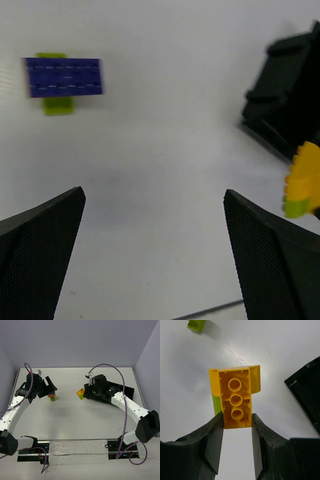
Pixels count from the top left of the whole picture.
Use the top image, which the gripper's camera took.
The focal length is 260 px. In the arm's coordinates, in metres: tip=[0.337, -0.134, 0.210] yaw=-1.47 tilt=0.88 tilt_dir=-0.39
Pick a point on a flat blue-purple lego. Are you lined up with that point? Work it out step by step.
Flat blue-purple lego: at (64, 77)
Where the gripper would land if it went straight down: (78, 156)
Offset right in the picture ≈ -0.028 m
Offset up in the picture ≈ 0.077 m
Picture right, in the arm's axes = (cos(yaw), sin(yaw)) = (cos(-1.47), sin(-1.47)) = (0.101, -0.995)
Picture up, in the arm's axes = (-sin(yaw), cos(yaw)) = (0.995, 0.101)
Move = offset right × picture right + offset up × picture up = -0.028 × (0.101, -0.995) + 0.077 × (0.995, 0.101) = (0.074, 0.036) m
Goal = tip + move = (0.337, -0.134) + (0.074, 0.036) = (0.411, -0.098) m
Distance to move = √(0.074² + 0.036²) = 0.082 m
Lined up (within 0.02 m)? 0.082 ≥ 0.02, so no
